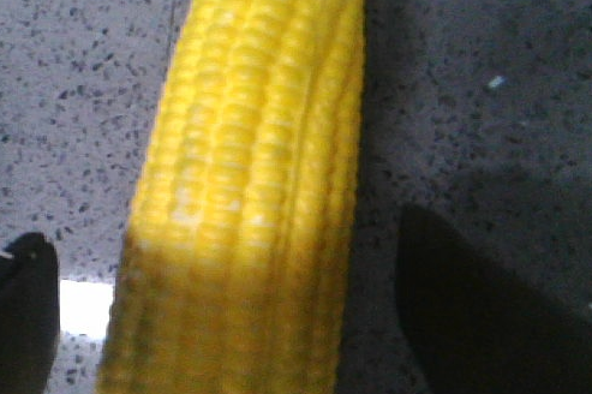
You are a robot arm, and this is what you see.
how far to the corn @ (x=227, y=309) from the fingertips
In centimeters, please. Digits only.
0.9
